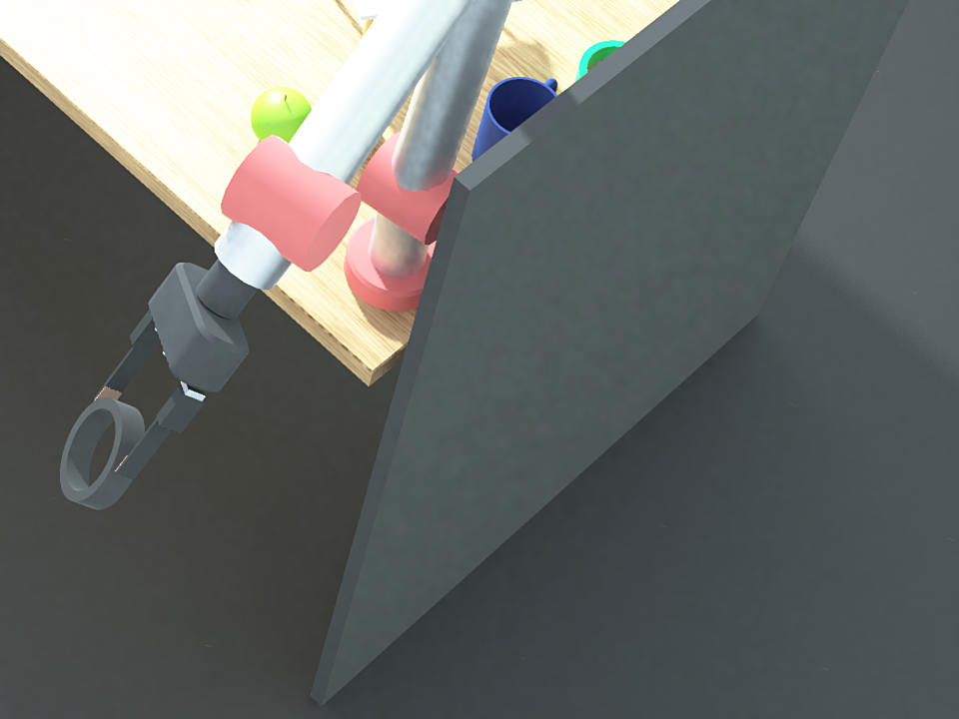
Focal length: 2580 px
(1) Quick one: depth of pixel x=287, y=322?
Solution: roughly 3.6 metres
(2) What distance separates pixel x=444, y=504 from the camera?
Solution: roughly 3.0 metres
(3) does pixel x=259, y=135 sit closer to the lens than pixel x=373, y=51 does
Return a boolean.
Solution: false
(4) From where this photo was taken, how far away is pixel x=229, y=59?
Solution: roughly 2.9 metres
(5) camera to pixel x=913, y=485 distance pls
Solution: roughly 3.6 metres
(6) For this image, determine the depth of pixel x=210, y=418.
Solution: roughly 3.5 metres
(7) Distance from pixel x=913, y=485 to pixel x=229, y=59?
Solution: roughly 1.3 metres
